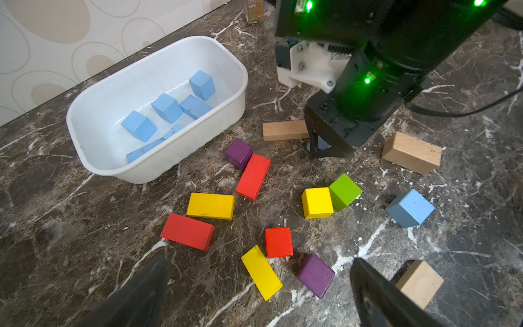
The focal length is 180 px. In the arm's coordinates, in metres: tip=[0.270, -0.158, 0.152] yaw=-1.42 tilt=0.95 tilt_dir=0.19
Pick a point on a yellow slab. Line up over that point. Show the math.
Yellow slab: at (265, 279)
Where the gripper would land: (266, 264)
Offset right in the picture ≈ 0.000 m
Offset up in the picture ≈ -0.015 m
Picture right, in the arm's axes = (cos(yaw), sin(yaw)) = (cos(-1.42), sin(-1.42)) = (0.150, -0.989)
Picture up, in the arm's axes = (-sin(yaw), cos(yaw)) = (0.989, 0.150)
Move = offset right · picture right + offset up · picture up = 0.000 · (0.150, -0.989) + (-0.015) · (0.989, 0.150) = (-0.015, -0.002) m
New position = tip + move = (0.270, -0.158) + (-0.015, -0.002) = (0.255, -0.160) m
Length of the move = √((-0.015)² + (-0.002)²) = 0.015 m
Lined up before moving (within 0.02 m)? 0.015 < 0.02, so yes
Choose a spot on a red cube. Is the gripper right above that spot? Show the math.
Red cube: at (278, 240)
Where the gripper would land: (266, 264)
Offset right in the picture ≈ 0.015 m
Offset up in the picture ≈ 0.023 m
Picture right, in the arm's axes = (cos(yaw), sin(yaw)) = (cos(-1.42), sin(-1.42)) = (0.150, -0.989)
Picture up, in the arm's axes = (-sin(yaw), cos(yaw)) = (0.989, 0.150)
Move = offset right · picture right + offset up · picture up = 0.015 · (0.150, -0.989) + 0.023 · (0.989, 0.150) = (0.025, -0.011) m
New position = tip + move = (0.270, -0.158) + (0.025, -0.011) = (0.295, -0.169) m
Length of the move = √(0.025² + (-0.011)²) = 0.027 m
Lined up (within 0.02 m)? 0.027 ≥ 0.02, so no
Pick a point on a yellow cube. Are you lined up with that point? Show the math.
Yellow cube: at (315, 198)
Where the gripper would land: (266, 264)
Offset right in the picture ≈ 0.062 m
Offset up in the picture ≈ 0.068 m
Picture right, in the arm's axes = (cos(yaw), sin(yaw)) = (cos(-1.42), sin(-1.42)) = (0.150, -0.989)
Picture up, in the arm's axes = (-sin(yaw), cos(yaw)) = (0.989, 0.150)
Move = offset right · picture right + offset up · picture up = 0.062 · (0.150, -0.989) + 0.068 · (0.989, 0.150) = (0.077, -0.051) m
New position = tip + move = (0.270, -0.158) + (0.077, -0.051) = (0.347, -0.209) m
Length of the move = √(0.077² + (-0.051)²) = 0.092 m
Lined up (within 0.02 m)? 0.092 ≥ 0.02, so no
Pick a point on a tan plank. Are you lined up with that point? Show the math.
Tan plank: at (278, 131)
Where the gripper would land: (266, 264)
Offset right in the picture ≈ 0.022 m
Offset up in the picture ≈ 0.175 m
Picture right, in the arm's axes = (cos(yaw), sin(yaw)) = (cos(-1.42), sin(-1.42)) = (0.150, -0.989)
Picture up, in the arm's axes = (-sin(yaw), cos(yaw)) = (0.989, 0.150)
Move = offset right · picture right + offset up · picture up = 0.022 · (0.150, -0.989) + 0.175 · (0.989, 0.150) = (0.176, 0.004) m
New position = tip + move = (0.270, -0.158) + (0.176, 0.004) = (0.446, -0.154) m
Length of the move = √(0.176² + 0.004²) = 0.176 m
Lined up (within 0.02 m)? 0.176 ≥ 0.02, so no
